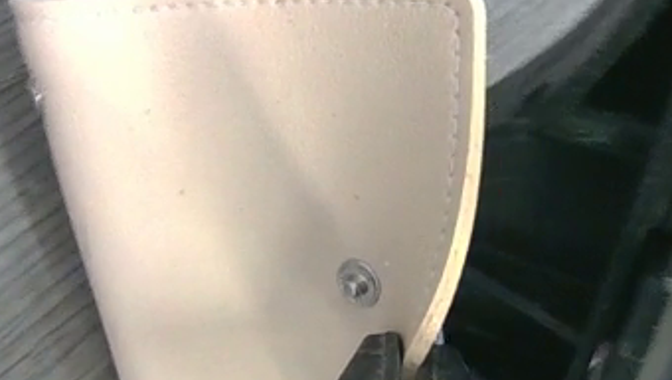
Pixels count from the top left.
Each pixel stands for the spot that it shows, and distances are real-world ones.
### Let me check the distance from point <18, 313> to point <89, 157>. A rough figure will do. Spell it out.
Four centimetres

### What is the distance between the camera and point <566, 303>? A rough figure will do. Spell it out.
Sixteen centimetres

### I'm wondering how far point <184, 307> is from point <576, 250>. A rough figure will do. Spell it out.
Seven centimetres

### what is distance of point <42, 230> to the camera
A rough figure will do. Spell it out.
Seventeen centimetres

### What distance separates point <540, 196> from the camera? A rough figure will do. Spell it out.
Fifteen centimetres

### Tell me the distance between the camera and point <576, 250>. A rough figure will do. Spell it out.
Fifteen centimetres

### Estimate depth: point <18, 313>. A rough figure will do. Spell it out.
Seventeen centimetres

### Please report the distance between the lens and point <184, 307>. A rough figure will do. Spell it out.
Fifteen centimetres

